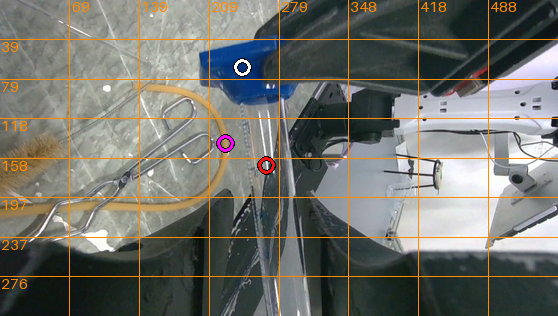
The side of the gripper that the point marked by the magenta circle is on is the left.
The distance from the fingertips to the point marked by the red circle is 34 mm.
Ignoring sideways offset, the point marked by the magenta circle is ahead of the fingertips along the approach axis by 178 mm.
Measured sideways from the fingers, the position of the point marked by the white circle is 7 mm to the left.
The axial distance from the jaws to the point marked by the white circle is 12 mm.
